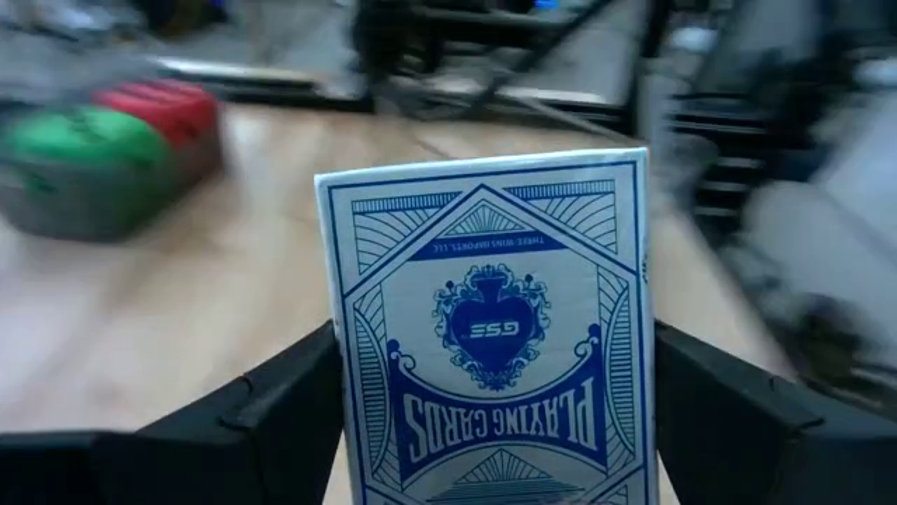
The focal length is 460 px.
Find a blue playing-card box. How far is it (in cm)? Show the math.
Position in the image: (487, 250)
Opposite edges: (337, 336), (653, 326)
Size in pixels = sqrt((653 - 337)^2 + (336 - 326)^2) = 316 px
Actual size: about 6.4 cm
Distance from the camera = focal length * actual size / size in pixels = 460 * 6.4 / 316 = 9.3 cm
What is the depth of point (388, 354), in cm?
9.2
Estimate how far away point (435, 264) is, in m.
0.090
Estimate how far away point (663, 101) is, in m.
0.590
